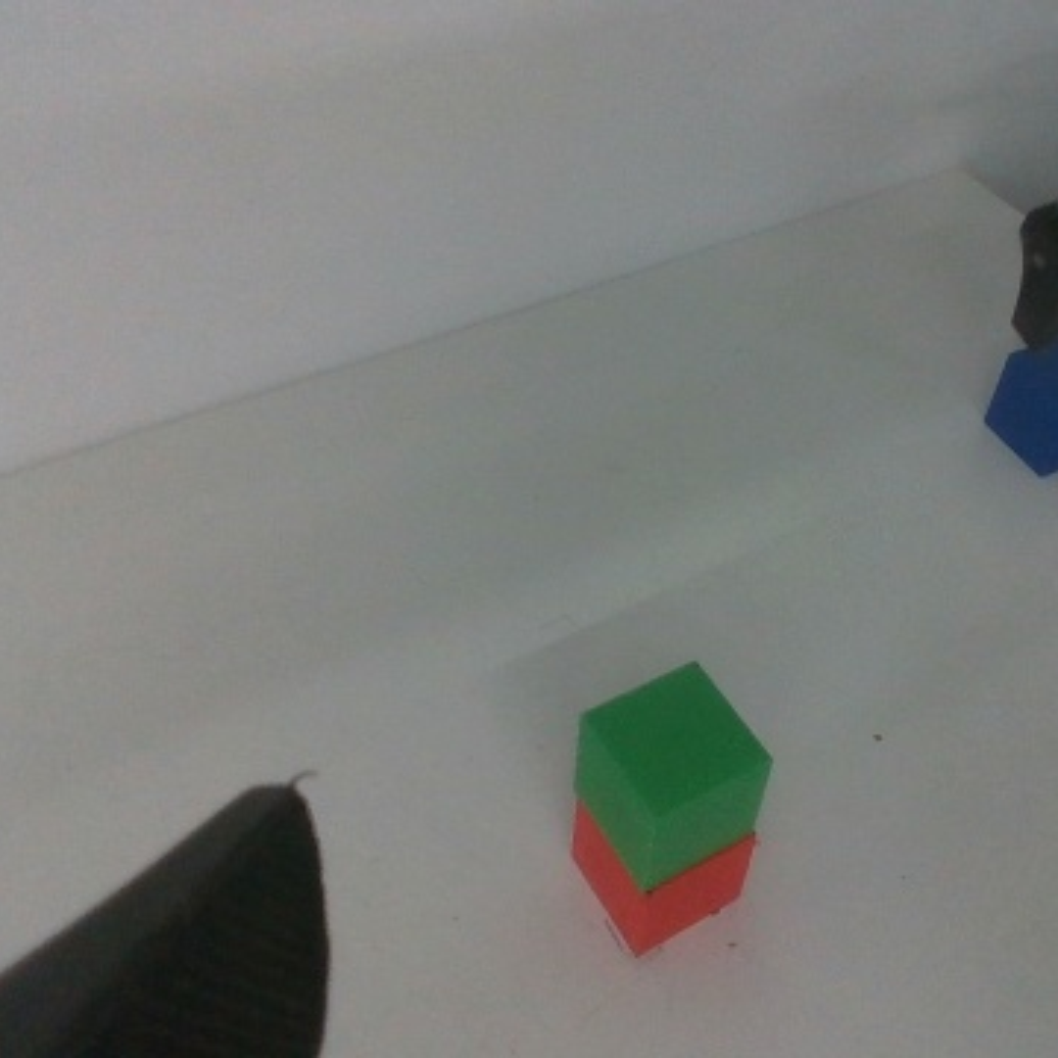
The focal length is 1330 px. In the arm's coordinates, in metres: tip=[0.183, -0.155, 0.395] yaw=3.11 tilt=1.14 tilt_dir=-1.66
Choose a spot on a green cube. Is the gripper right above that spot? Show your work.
Green cube: pixel (677, 771)
Where the gripper would land: below the picture
Gap right in the picture ≈ 0.023 m
Gap up in the picture ≈ 0.187 m
Picture right, in the arm's axes = (cos(yaw), sin(yaw)) = (cos(3.11), sin(3.11)) = (-1.000, 0.032)
Picture up, in the arm's axes = (-sin(yaw), cos(yaw)) = (-0.032, -1.000)
Move = gap right × picture right + gap up × picture up = 0.023 × (-1.000, 0.032) + 0.187 × (-0.032, -1.000) = (-0.029, -0.186) m
Goal = tip + move = (0.183, -0.155) + (-0.029, -0.186) = (0.154, -0.341) m
Length of the move = √((-0.029)² + (-0.186)²) = 0.188 m
Lined up (within 0.02 m)? 0.188 ≥ 0.02, so no
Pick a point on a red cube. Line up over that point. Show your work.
Red cube: pixel (665, 897)
Where the gripper would land: below the picture
Gap right in the picture ≈ 0.025 m
Gap up in the picture ≈ 0.174 m
Picture right, in the arm's axes = (cos(yaw), sin(yaw)) = (cos(3.11), sin(3.11)) = (-1.000, 0.032)
Picture up, in the arm's axes = (-sin(yaw), cos(yaw)) = (-0.032, -1.000)
Move = gap right × picture right + gap up × picture up = 0.025 × (-1.000, 0.032) + 0.174 × (-0.032, -1.000) = (-0.031, -0.173) m
Goal = tip + move = (0.183, -0.155) + (-0.031, -0.173) = (0.152, -0.328) m
Length of the move = √((-0.031)² + (-0.173)²) = 0.176 m
Lined up before the move (within 0.02 m)? 0.176 ≥ 0.02, so no
